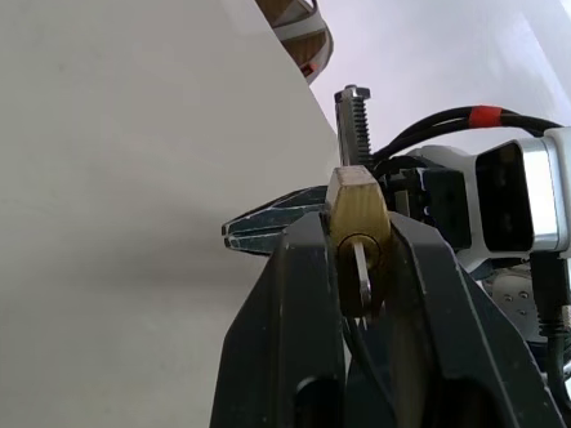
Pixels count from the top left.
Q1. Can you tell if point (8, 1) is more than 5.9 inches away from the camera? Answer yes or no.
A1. Yes.

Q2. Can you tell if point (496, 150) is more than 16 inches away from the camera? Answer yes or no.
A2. No.

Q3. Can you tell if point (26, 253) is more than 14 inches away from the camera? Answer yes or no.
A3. No.

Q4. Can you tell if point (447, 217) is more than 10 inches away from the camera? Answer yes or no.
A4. No.

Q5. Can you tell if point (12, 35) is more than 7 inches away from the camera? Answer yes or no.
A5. Yes.

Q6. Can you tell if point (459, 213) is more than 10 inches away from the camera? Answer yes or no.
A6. No.

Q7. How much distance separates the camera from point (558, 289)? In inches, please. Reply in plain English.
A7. In camera coordinates, point (558, 289) has a depth of 7.3 inches.

